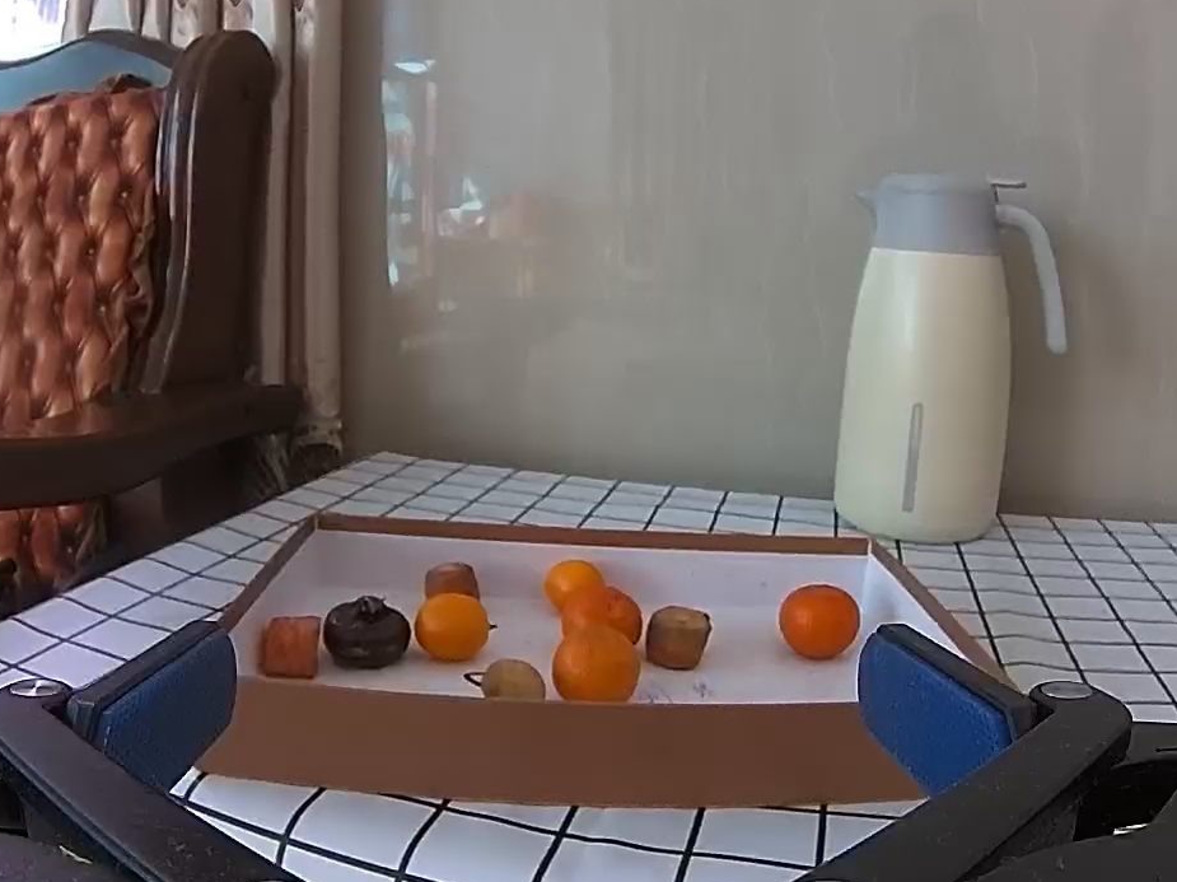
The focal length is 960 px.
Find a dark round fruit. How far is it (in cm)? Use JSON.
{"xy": [363, 634], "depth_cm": 44.0}
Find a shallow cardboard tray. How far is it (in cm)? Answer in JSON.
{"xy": [766, 726], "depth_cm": 33.1}
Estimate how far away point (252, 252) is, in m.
0.873
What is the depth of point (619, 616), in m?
0.458
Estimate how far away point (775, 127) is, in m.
0.794
